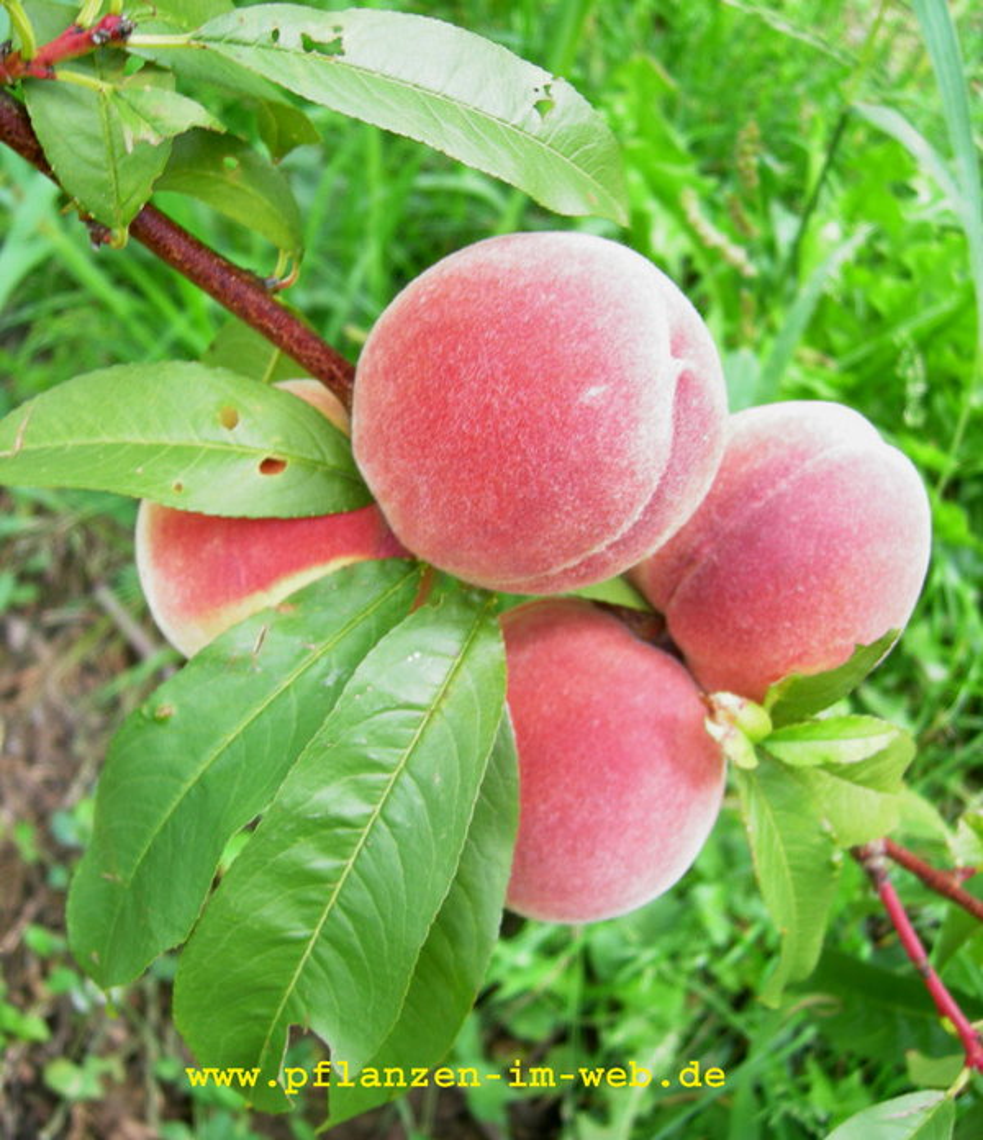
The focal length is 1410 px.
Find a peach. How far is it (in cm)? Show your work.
Position in the image: (539, 410)
Opposite edges: (362, 472), (713, 351)
Apparent size = sqrt((713 - 362)^2 + (472 - 351)^2) = 371 px
Real size ≈ 6.4 cm
Depth = focal length * real size / apparent size = 1410 * 6.4 / 371 = 24.3 cm
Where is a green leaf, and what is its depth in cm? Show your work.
Position in the image: (351, 857)
Opposite edges: (238, 1063), (489, 597)
Apparent size = sqrt((489 - 238)^2 + (1063 - 597)^2) = 529 px
Real size ≈ 9.1 cm
Depth = focal length * real size / apparent size = 1410 * 9.1 / 529 = 24.3 cm
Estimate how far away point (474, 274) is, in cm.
24.6
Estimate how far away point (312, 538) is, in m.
0.269
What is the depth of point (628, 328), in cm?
23.7
